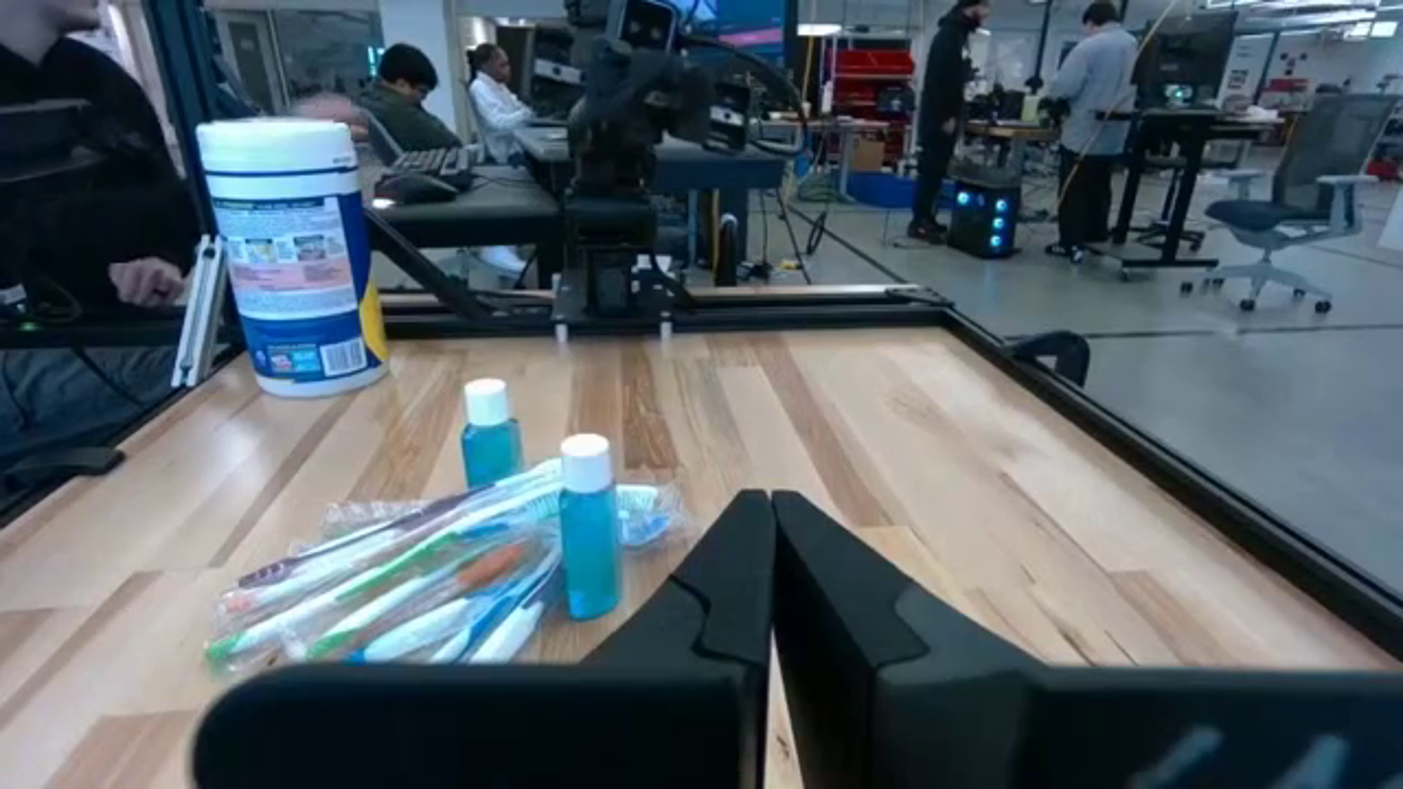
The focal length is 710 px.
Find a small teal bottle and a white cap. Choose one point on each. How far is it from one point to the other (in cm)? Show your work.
Small teal bottle: at (592, 562), depth ~ 34.6 cm
White cap: at (586, 472), depth ~ 32.6 cm
Gap in the image plane ~ 4.6 cm
Depth gap = 34.6 - 32.6 = 2.0 cm
Distance = sqrt(gap in the image plane**2 + depth gap**2) = sqrt(4.6**2 + 2.0**2) = 5.0 cm
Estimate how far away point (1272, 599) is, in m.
0.379
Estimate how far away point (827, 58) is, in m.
5.086
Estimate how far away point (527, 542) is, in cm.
37.3
